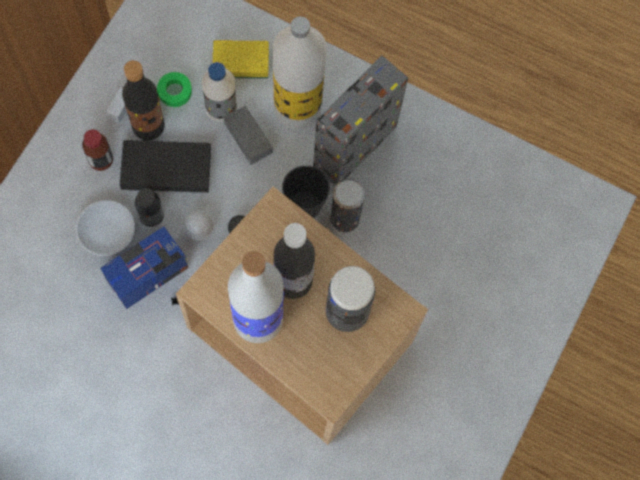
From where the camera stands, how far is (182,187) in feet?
6.750

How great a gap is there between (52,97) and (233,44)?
591mm

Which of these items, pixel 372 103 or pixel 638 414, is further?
pixel 638 414

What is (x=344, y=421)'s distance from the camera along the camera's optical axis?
189.9 centimetres

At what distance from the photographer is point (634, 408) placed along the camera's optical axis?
109.34 inches

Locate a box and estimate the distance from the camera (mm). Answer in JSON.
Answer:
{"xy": [165, 166], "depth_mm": 2068}

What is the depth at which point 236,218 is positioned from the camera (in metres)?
2.026

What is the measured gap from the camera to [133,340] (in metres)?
1.995

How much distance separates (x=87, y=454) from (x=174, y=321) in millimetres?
264

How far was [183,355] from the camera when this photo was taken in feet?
6.529

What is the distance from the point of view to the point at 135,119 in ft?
6.637

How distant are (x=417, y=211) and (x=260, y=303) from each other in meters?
0.579

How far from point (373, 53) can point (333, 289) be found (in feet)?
4.917

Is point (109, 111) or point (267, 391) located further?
point (109, 111)

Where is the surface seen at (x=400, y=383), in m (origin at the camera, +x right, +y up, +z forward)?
(0.137, -0.244, 1.987)

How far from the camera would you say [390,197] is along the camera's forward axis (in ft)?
6.855

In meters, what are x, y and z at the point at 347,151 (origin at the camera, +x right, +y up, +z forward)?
(0.046, 0.148, 1.958)

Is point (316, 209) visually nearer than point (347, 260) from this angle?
No
